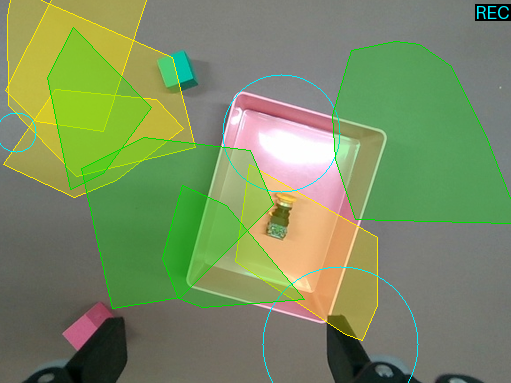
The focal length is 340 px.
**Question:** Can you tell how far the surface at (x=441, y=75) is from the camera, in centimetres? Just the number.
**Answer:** 60.0

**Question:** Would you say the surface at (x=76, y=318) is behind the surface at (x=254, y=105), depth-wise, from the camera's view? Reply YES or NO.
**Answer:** YES

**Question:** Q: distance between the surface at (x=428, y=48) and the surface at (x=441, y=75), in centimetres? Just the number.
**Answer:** 5.1

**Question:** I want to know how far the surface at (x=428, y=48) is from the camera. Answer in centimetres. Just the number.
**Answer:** 59.6

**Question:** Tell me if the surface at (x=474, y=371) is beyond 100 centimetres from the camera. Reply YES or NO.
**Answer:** NO

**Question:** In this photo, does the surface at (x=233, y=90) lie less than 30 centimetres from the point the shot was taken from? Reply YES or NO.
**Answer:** NO

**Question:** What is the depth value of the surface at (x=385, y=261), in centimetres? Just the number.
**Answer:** 63.6

